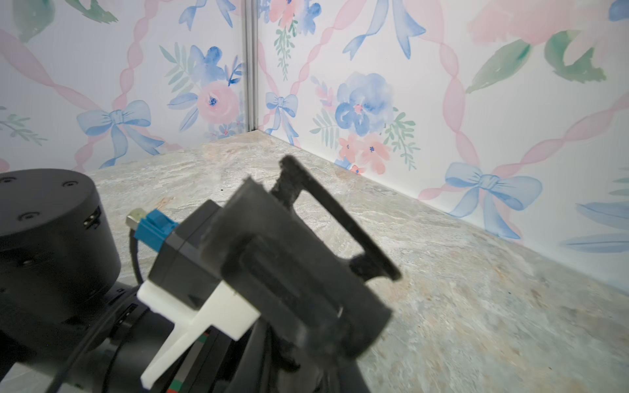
1. With x increasing rightward in the image, would sorting the list [the round black cap @ column 44, row 190, the white bracket @ column 204, row 319] by descending x leave it unchanged?
Options: yes | no
no
2. Should a centred tool travel away from or towards the left side of the frame to grab the round black cap @ column 44, row 190?
Options: away from | towards
towards
3. Would the white bracket @ column 204, row 319 be cut away before the middle if you cropped the photo bit by bit from its right side?
Options: yes | no
no
